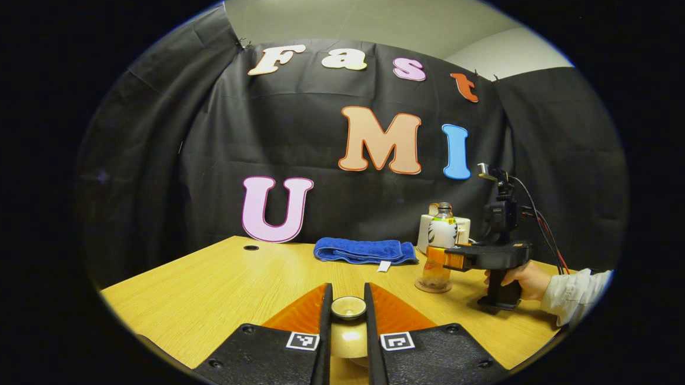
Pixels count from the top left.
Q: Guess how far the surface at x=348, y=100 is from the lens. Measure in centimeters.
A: 78.1 centimeters.
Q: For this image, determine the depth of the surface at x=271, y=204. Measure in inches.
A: 31.0 inches.
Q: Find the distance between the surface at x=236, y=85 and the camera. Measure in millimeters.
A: 782 millimeters.
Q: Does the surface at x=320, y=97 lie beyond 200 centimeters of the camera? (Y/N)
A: N.
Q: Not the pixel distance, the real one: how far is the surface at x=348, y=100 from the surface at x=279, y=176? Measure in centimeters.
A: 50.9 centimeters.
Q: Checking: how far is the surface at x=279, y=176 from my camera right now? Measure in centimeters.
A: 80.0 centimeters.
